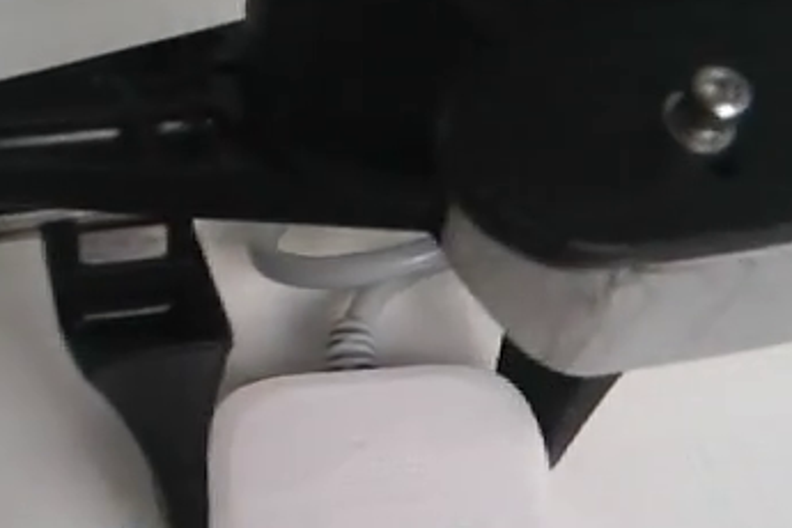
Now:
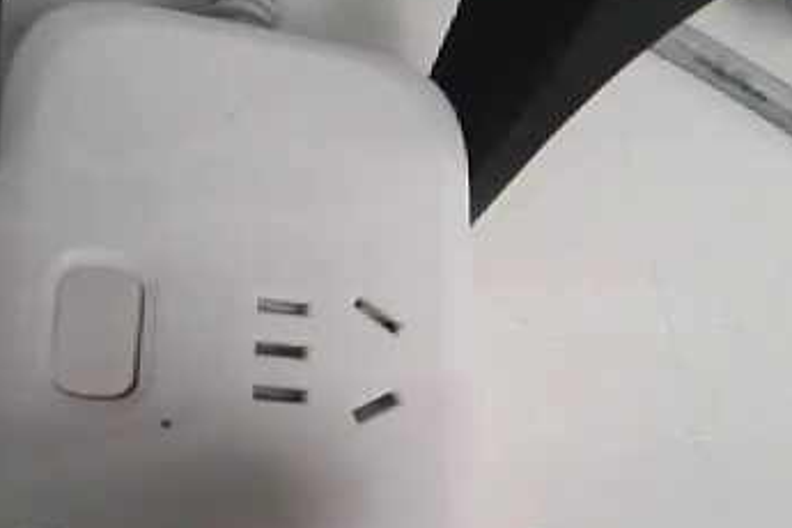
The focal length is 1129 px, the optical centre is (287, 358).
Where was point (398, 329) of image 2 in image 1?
out of view
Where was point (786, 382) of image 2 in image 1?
out of view
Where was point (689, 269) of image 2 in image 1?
[739, 455]
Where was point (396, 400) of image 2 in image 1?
out of view
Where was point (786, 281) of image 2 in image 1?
out of view
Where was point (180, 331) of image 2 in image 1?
out of view
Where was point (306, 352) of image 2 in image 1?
out of view
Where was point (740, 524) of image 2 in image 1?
out of view
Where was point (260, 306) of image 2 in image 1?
out of view
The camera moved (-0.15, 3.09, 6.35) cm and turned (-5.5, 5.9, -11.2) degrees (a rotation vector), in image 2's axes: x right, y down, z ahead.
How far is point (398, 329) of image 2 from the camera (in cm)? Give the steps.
In image 1: out of view, so can't triangulate
Depth ≈ 16.5 cm
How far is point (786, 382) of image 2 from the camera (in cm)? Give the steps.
In image 1: out of view, so can't triangulate
Depth ≈ 21.5 cm
